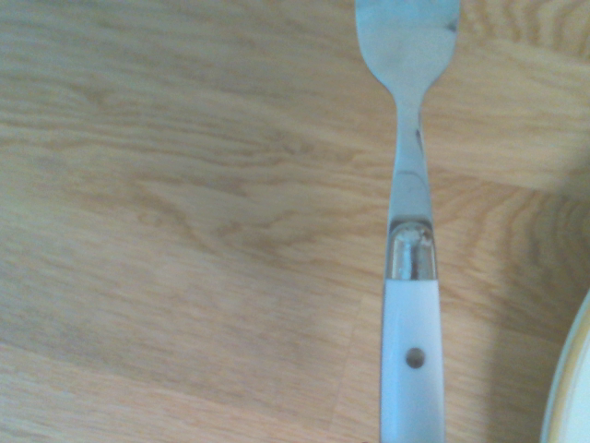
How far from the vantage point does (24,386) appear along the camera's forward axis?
0.688ft

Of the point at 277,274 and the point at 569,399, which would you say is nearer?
the point at 569,399

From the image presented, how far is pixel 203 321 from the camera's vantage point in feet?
0.68

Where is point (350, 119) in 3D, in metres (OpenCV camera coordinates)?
(0.020, -0.036, 0.208)

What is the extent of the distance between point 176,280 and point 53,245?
1.91 inches

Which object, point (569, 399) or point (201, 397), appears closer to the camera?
point (569, 399)

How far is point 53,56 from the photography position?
214mm

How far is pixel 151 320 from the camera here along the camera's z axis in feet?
0.68

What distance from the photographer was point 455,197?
205mm

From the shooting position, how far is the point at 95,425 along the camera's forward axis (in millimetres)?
207

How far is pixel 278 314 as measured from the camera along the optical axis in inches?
8.12

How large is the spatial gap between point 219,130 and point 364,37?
0.208ft

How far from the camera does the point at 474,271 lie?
0.20m

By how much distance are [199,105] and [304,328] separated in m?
0.09

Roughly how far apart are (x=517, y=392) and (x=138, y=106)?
17.3 centimetres

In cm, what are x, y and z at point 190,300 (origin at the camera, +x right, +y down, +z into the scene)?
(-3.9, 3.1, 20.8)
